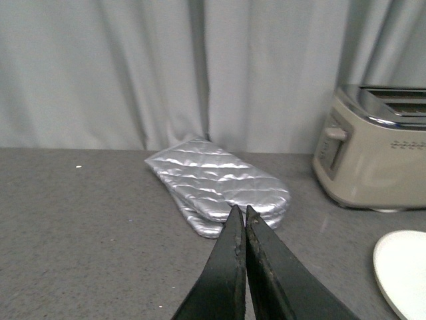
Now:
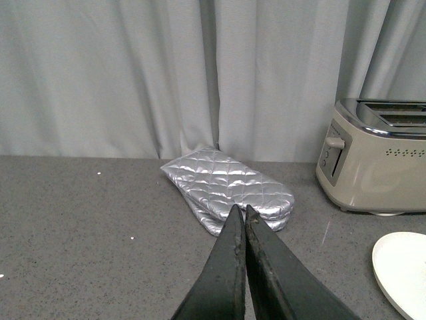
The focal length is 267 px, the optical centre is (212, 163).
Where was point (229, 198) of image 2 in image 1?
[219, 194]
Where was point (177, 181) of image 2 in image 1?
[162, 176]
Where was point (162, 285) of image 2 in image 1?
[143, 294]
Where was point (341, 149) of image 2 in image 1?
[341, 141]
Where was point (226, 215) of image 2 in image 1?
[217, 214]
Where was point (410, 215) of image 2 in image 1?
[412, 211]
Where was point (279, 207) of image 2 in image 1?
[274, 205]
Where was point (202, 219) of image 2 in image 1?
[189, 217]
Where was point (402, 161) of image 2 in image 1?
[407, 154]
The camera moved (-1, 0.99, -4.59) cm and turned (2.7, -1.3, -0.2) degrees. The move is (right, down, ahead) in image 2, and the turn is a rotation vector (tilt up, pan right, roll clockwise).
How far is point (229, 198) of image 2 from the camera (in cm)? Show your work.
In image 1: (219, 194)
Lens distortion: small
Corrected for the turn = (219, 194) rotated by (-2.7, 1.3, 0.2) degrees = (225, 207)
Shift in y = 207 - 198 = 9 px, too small to triangulate
Estimated depth ≈ 51.0 cm
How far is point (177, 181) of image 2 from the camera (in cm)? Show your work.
In image 1: (162, 176)
Lens distortion: small
Corrected for the turn = (162, 176) rotated by (-2.7, 1.3, 0.2) degrees = (168, 188)
Shift in x = 168 - 177 = -9 px, too small to triangulate
Estimated depth ≈ 54.6 cm
